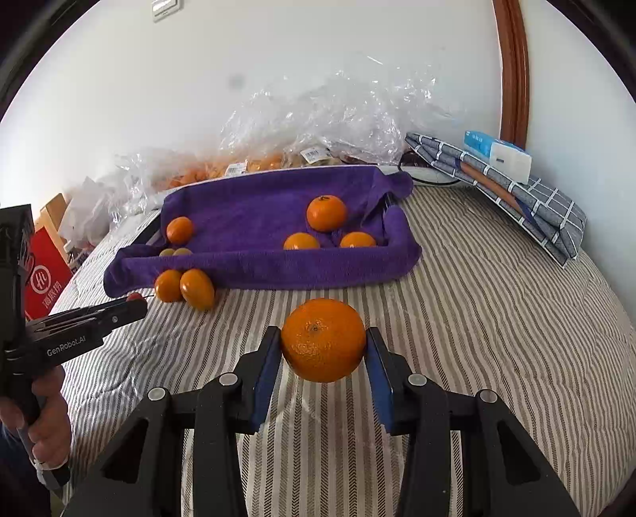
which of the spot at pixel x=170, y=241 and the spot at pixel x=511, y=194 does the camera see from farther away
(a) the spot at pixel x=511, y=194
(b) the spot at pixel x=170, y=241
b
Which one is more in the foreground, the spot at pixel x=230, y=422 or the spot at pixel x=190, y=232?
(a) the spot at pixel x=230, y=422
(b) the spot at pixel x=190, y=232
a
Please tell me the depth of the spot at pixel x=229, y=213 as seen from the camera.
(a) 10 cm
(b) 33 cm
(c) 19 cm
b
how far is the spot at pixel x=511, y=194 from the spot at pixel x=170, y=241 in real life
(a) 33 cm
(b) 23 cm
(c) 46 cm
c
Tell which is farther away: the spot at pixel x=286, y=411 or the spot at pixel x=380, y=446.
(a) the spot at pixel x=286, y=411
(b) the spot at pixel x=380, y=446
a
